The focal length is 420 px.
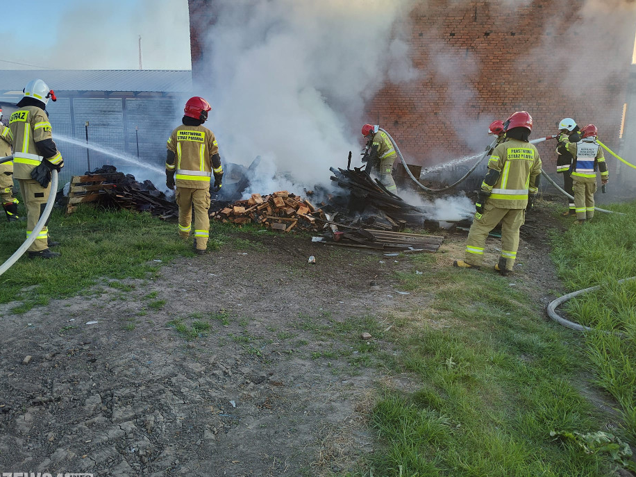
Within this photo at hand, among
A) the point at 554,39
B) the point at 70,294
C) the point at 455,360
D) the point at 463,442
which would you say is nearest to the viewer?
the point at 463,442

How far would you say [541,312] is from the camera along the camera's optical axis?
167 inches

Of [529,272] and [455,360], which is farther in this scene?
[529,272]

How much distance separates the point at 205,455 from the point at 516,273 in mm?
4657

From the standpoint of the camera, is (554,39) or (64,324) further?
(554,39)

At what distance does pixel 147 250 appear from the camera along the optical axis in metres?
5.41

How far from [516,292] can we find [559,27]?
36.3 ft

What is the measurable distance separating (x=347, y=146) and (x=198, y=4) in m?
6.24

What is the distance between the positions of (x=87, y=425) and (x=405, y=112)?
12.4 metres

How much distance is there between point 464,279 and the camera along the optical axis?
498cm

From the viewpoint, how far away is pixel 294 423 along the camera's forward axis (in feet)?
7.82

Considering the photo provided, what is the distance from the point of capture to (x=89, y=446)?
2078 millimetres

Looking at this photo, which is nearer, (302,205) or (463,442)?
(463,442)

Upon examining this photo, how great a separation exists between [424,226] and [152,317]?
537 cm

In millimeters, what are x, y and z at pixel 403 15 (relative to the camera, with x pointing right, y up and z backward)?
(2504, 6578, -12384)

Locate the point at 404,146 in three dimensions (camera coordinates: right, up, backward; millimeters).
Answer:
(2694, 2887, -13164)

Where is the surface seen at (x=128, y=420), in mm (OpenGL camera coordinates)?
(-1046, -1005, -2297)

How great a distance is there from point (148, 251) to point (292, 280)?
1.97 metres

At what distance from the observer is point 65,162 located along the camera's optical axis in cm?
1455

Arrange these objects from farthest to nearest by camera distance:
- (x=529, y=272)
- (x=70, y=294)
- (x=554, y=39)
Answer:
(x=554, y=39) > (x=529, y=272) > (x=70, y=294)

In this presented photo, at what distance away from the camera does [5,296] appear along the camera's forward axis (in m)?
3.70

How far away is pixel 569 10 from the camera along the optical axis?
12.1 meters

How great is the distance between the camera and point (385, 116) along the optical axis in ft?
42.8
